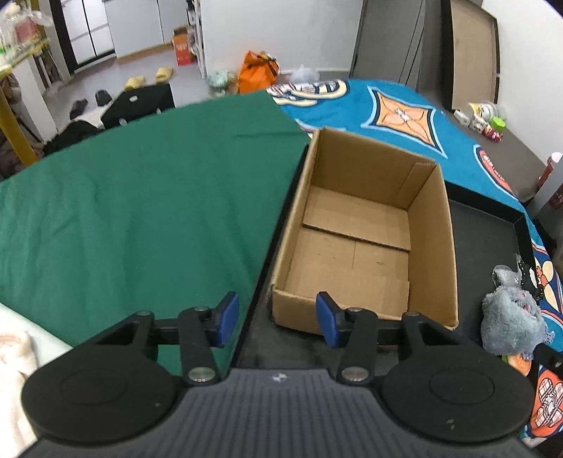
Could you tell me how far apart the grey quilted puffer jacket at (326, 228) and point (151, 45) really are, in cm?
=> This image doesn't seem to have a grey quilted puffer jacket in it.
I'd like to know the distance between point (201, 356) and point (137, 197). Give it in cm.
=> 32 centimetres.
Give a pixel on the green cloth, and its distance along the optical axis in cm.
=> (140, 197), 33 centimetres
